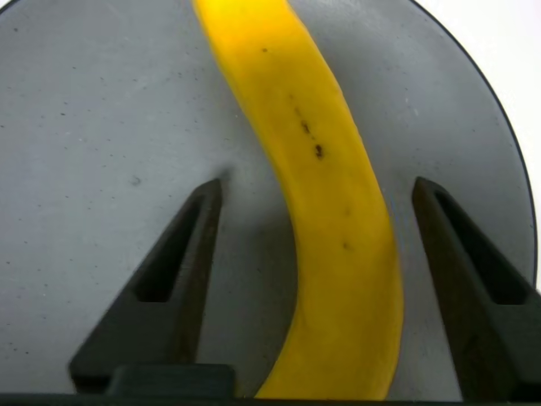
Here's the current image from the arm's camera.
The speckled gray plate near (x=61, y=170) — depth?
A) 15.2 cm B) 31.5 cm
A
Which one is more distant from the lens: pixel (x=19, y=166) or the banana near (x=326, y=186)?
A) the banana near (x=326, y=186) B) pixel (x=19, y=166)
B
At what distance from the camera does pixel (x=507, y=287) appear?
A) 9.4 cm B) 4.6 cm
A
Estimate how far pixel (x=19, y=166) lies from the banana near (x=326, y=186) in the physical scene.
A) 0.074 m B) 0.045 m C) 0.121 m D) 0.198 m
C
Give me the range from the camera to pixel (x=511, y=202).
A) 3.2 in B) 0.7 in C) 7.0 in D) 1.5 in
C
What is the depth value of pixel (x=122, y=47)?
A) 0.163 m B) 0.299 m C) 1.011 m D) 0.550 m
A
